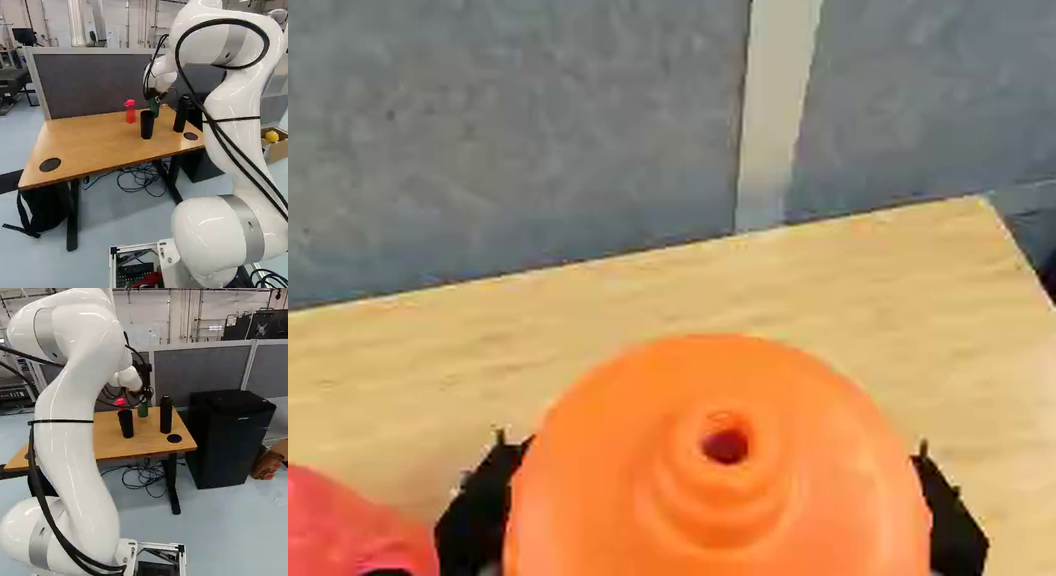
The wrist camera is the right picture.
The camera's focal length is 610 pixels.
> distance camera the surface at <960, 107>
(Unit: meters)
0.430m
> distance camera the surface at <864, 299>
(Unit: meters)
0.422m
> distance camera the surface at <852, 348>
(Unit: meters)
0.401m
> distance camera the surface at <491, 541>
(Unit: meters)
0.123m
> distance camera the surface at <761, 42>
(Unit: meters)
0.355m
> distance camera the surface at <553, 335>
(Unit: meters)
0.414m
